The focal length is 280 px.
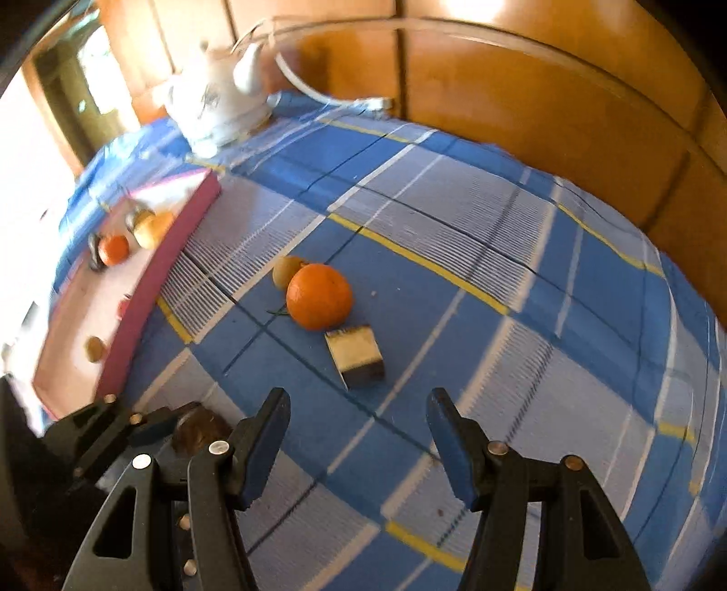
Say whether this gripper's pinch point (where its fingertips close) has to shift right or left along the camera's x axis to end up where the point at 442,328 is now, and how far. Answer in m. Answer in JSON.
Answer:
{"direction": "right", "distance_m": 0.054}

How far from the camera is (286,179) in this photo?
0.870 ft

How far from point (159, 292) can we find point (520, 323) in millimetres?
297

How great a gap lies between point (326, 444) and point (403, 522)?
6.4 cm

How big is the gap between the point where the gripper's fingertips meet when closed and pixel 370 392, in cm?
3.4

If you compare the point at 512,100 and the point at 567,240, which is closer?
the point at 567,240

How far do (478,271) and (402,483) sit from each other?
0.508 feet

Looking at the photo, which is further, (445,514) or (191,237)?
(191,237)

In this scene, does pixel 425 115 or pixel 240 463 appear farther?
pixel 425 115

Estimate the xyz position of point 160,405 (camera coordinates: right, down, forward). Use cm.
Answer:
(-14.5, 6.4, 16.0)

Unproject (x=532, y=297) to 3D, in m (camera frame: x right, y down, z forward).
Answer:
(0.131, -0.015, 0.179)

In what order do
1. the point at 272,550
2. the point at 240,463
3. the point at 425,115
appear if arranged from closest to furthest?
the point at 240,463 → the point at 272,550 → the point at 425,115

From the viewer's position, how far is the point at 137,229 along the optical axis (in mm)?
217

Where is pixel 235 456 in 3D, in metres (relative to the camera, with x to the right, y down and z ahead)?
(-0.035, 0.040, 0.068)

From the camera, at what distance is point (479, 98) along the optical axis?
0.248 m

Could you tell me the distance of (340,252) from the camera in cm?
21.3

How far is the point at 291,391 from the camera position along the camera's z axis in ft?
0.541

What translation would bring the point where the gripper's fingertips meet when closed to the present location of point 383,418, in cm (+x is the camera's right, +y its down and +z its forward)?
(1.4, 2.2, 2.5)

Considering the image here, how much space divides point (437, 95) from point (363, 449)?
1.360 ft

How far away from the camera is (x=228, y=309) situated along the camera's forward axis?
19.6 centimetres

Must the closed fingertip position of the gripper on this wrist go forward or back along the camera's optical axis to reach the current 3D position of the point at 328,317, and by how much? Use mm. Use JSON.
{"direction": "forward", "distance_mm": 34}

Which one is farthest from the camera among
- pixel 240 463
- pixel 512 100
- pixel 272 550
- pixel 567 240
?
pixel 512 100

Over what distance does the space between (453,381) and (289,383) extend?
10.1cm

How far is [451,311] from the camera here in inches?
7.15

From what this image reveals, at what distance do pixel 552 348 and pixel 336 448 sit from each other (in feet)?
0.517

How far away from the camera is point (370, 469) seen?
5.49 inches

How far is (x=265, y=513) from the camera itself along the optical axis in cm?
12.7
